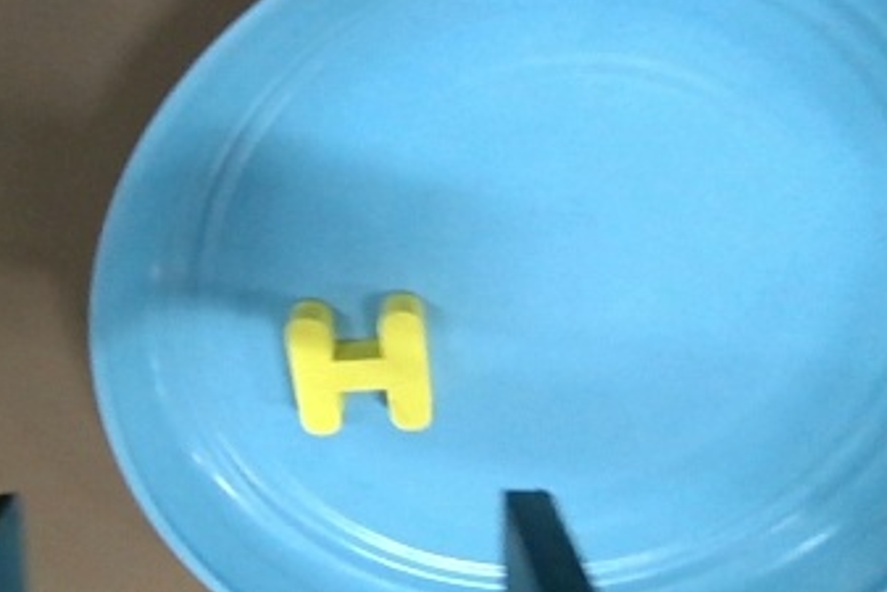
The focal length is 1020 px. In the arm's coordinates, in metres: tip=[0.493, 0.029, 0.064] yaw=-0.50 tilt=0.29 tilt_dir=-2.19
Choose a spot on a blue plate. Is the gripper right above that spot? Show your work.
Blue plate: pixel (725, 185)
Spot straight below the gripper: (285, 318)
Offset right in the picture ≈ 0.091 m
Offset up in the picture ≈ 0.029 m
Picture right, in the arm's axes = (cos(yaw), sin(yaw)) = (cos(-0.50), sin(-0.50)) = (0.878, -0.479)
Picture up, in the arm's axes = (-sin(yaw), cos(yaw)) = (0.479, 0.878)
Move = offset right × picture right + offset up × picture up = 0.091 × (0.878, -0.479) + 0.029 × (0.479, 0.878) = (0.094, -0.018) m
New position = tip + move = (0.493, 0.029) + (0.094, -0.018) = (0.587, 0.011) m
Distance to move = √(0.094² + (-0.018)²) = 0.096 m
Lined up (within 0.02 m)? 0.096 ≥ 0.02, so no
